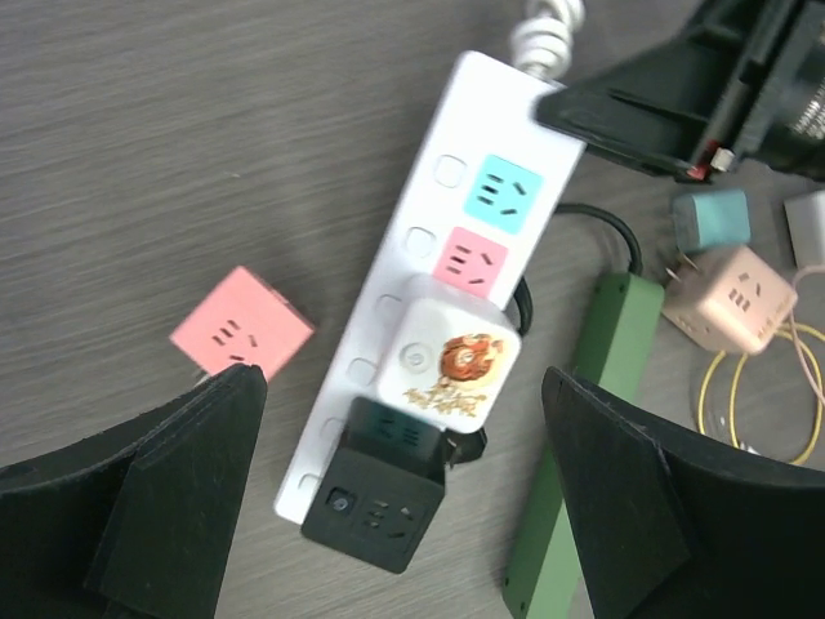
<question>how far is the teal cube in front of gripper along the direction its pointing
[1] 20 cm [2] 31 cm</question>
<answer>[1] 20 cm</answer>
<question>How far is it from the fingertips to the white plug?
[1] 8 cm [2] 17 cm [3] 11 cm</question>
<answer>[1] 8 cm</answer>
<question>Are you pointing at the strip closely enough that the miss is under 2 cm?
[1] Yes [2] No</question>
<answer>[2] No</answer>
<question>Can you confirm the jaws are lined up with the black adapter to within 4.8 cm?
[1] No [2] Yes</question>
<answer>[1] No</answer>
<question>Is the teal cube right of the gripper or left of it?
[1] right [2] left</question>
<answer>[1] right</answer>
